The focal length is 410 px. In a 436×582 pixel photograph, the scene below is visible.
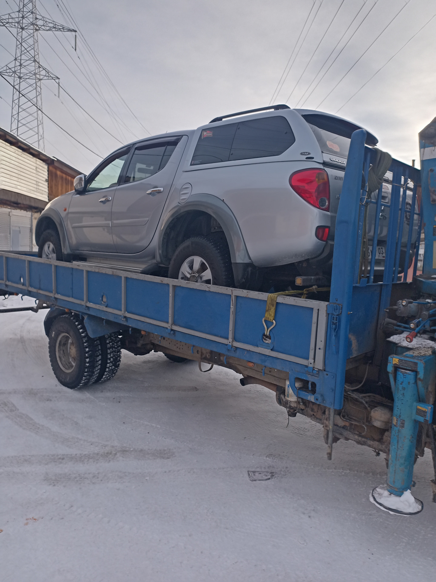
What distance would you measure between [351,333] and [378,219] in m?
0.77

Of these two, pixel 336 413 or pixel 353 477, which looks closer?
pixel 336 413

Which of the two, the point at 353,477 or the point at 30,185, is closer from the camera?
the point at 353,477

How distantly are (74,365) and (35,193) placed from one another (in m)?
14.6

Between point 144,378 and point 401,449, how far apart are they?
3.65m

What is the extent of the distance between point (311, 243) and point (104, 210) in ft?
9.09

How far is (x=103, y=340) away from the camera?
4734 mm

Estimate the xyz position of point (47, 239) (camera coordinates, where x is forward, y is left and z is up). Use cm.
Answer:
(583, 243, 74)

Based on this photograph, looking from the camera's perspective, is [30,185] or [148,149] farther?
[30,185]

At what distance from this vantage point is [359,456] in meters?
3.47

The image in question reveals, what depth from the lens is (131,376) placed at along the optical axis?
539 cm

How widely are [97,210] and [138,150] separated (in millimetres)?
859

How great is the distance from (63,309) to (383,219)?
146 inches

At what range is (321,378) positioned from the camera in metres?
2.49

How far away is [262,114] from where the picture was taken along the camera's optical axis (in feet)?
11.1

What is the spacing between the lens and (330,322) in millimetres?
2410

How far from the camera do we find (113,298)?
403 centimetres

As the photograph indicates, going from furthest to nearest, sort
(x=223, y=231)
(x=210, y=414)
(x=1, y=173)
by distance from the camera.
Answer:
(x=1, y=173)
(x=210, y=414)
(x=223, y=231)

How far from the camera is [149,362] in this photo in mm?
6082

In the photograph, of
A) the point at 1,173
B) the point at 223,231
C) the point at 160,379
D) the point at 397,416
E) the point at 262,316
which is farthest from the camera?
the point at 1,173

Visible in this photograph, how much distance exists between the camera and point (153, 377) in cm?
541

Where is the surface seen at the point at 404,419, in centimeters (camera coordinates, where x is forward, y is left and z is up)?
(229, -105, -72)

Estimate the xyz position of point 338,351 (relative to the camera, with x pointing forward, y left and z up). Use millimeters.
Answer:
(2406, -707, -358)
